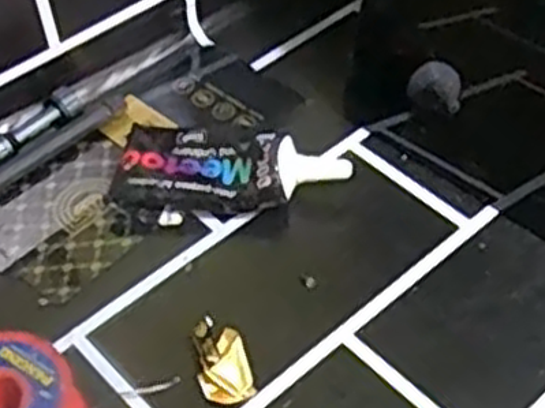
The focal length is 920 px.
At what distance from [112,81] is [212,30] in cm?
6.1

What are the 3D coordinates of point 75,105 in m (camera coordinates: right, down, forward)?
(-0.092, -0.046, 0.427)

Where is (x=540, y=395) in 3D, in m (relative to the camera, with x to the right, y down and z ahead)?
(0.096, 0.068, 0.334)

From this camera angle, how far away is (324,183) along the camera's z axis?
0.397 metres

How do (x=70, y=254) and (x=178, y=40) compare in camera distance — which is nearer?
(x=70, y=254)

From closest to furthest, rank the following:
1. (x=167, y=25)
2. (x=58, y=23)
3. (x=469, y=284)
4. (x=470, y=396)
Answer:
(x=470, y=396) → (x=469, y=284) → (x=58, y=23) → (x=167, y=25)

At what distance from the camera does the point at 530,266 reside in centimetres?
37.3

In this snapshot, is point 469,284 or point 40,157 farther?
point 40,157

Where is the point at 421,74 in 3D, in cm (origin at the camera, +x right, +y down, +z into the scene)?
(7.3, -6.3, 45.2)

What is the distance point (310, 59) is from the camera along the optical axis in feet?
1.515

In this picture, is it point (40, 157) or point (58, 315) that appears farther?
point (40, 157)

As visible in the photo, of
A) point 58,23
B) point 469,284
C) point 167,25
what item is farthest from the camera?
point 167,25

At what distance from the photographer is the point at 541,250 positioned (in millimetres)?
378

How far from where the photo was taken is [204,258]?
1.255 ft

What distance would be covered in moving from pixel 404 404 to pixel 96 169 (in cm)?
17.3

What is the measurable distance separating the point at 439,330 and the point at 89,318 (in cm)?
13.6

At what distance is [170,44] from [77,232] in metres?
0.120

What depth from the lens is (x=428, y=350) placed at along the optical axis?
0.351m

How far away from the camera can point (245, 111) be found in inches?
17.23

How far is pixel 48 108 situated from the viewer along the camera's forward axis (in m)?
0.425

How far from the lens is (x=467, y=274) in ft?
1.227

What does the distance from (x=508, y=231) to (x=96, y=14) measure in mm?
209

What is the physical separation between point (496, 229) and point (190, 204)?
12.8 centimetres
